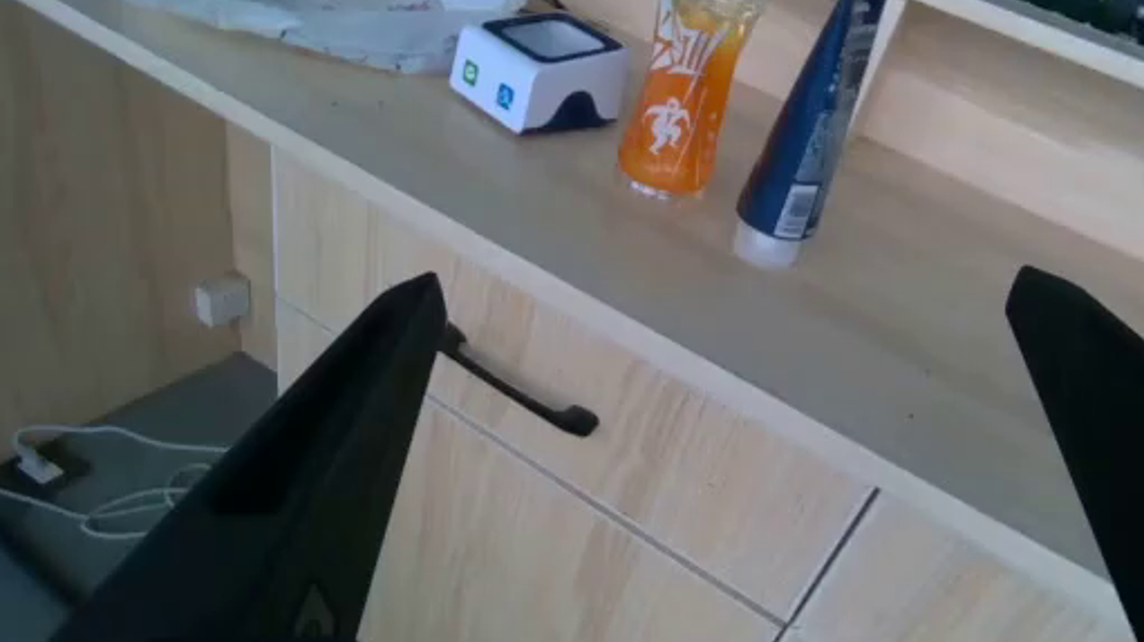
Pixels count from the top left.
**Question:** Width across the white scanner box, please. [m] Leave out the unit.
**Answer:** 0.14

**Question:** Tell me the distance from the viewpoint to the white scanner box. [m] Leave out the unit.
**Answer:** 0.54

